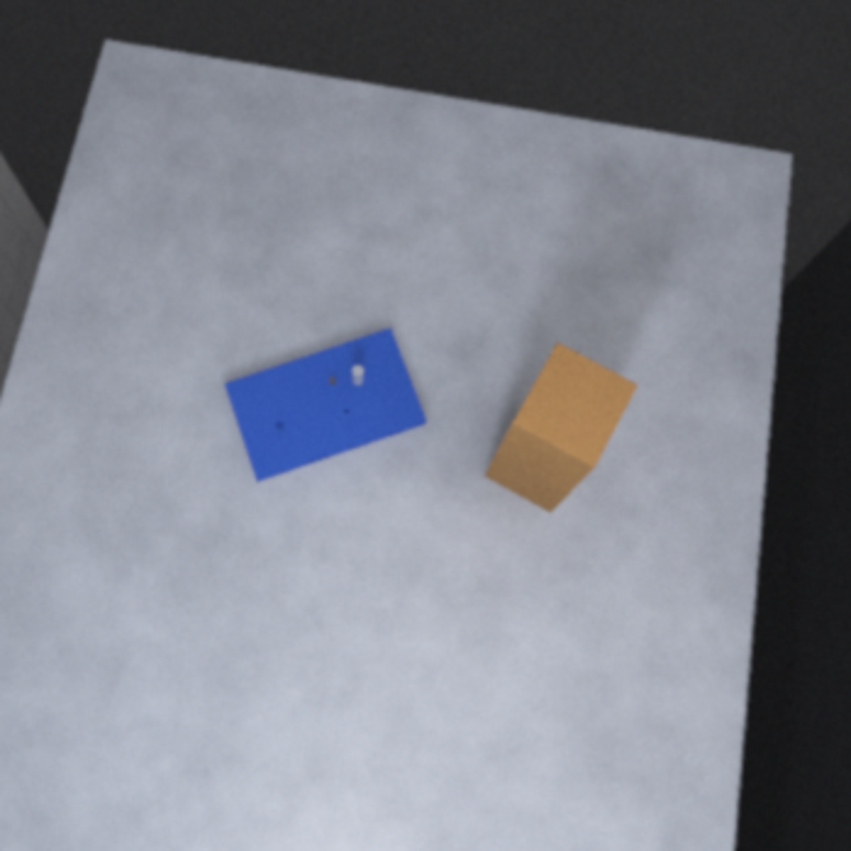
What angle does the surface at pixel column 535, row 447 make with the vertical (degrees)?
approximately 1°
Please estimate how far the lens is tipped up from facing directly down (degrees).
approximately 15°
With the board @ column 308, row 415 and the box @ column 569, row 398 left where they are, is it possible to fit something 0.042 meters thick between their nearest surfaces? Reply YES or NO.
YES
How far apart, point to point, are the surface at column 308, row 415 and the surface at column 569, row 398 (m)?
approximately 0.269 meters
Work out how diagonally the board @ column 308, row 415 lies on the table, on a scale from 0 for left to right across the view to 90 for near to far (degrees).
approximately 20°
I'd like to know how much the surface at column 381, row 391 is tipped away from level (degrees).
approximately 0°
